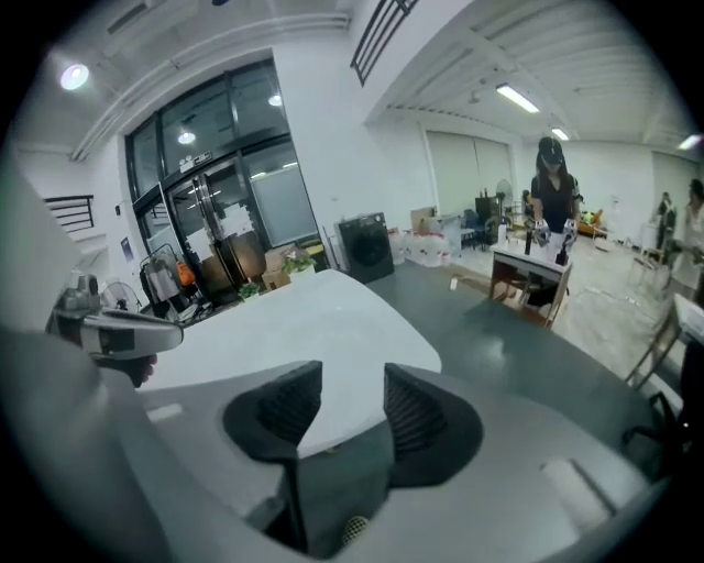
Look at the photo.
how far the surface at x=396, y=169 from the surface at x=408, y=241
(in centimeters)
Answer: 135 cm
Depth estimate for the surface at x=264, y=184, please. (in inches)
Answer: 96 in
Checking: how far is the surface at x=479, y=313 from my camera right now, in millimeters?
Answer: 1224 mm
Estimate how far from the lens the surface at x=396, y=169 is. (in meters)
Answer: 2.56 m
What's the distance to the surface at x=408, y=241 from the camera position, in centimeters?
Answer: 256 cm
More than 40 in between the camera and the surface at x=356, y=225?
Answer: yes
